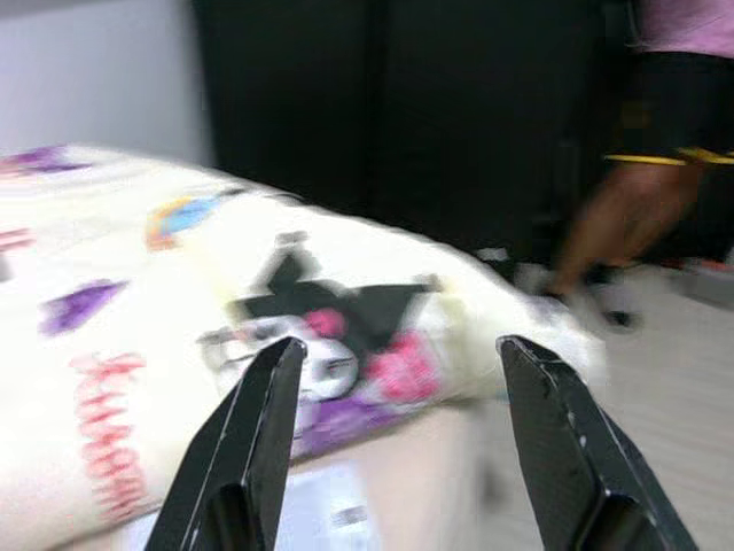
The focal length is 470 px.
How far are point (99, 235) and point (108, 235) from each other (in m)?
0.013

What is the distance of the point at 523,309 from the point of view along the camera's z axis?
54.0cm

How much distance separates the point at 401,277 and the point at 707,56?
3.198 feet

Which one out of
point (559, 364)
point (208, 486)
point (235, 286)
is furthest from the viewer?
point (235, 286)

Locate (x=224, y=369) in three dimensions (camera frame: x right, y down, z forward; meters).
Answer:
(-0.146, 0.094, 0.461)

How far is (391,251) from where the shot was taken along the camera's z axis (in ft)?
1.758

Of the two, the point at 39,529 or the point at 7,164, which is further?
the point at 7,164

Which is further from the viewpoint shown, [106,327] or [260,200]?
[260,200]

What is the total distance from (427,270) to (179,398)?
28.2 cm

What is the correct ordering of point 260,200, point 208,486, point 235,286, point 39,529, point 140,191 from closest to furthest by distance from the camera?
point 208,486 → point 39,529 → point 235,286 → point 260,200 → point 140,191

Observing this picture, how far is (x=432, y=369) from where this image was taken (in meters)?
0.516

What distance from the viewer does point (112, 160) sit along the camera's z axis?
86.1 cm

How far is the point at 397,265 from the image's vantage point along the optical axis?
1.695 ft

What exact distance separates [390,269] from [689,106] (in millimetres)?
983

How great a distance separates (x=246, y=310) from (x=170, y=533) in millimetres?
457

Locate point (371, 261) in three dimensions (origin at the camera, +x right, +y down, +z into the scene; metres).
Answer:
(-0.001, -0.014, 0.527)

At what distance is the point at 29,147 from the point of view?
3.026 feet

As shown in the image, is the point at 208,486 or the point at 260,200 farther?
the point at 260,200

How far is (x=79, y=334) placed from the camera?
0.472 m

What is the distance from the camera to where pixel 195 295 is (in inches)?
20.45

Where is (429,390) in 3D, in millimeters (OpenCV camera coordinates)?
(65, 132, 526)

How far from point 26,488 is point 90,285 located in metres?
0.275

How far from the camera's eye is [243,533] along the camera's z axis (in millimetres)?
72
